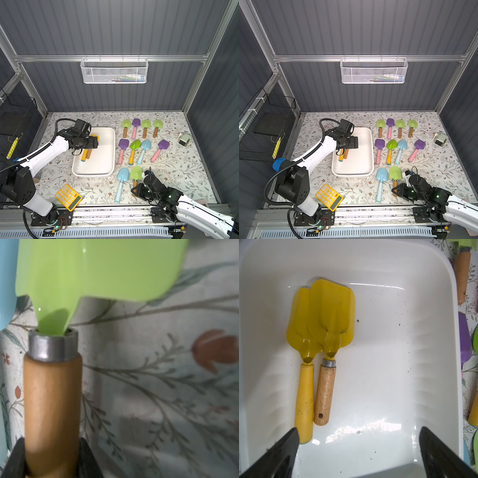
Guess how far the spot at <8, 277> is from the lens. (Unit: cm)
Answer: 8.6
How far does the camera sit from the spot at <122, 351> in cm?
Answer: 8.3
Depth reading at the spot at <225, 369> in cm?
Answer: 7.1
